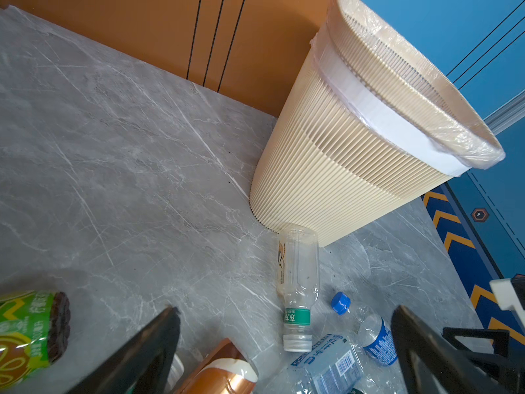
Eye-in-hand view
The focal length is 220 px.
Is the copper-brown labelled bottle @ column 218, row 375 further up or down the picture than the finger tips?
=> Down.
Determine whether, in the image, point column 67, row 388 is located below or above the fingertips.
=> Below.
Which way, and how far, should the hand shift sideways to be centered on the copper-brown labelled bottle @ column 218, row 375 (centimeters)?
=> Left: 6.6 centimeters.
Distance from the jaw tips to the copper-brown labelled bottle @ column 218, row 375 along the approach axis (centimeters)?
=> 6.0 centimeters.
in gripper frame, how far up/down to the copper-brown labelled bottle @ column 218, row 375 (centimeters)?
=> Down: 16.1 centimeters.
